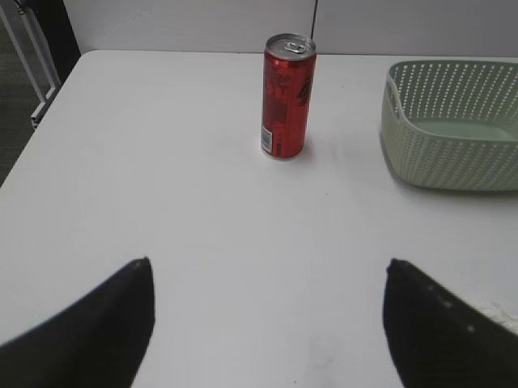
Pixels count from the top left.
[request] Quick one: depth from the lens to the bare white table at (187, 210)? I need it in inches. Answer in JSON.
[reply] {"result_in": 17.9}
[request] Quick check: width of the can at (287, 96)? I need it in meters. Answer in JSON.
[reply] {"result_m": 0.053}
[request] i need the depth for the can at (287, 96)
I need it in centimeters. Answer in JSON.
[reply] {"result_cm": 44.2}
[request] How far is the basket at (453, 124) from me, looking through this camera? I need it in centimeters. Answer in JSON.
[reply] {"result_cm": 55.4}
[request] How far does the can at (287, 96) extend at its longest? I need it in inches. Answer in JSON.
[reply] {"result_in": 5.8}
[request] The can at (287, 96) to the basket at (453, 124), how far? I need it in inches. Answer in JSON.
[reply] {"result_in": 10.3}
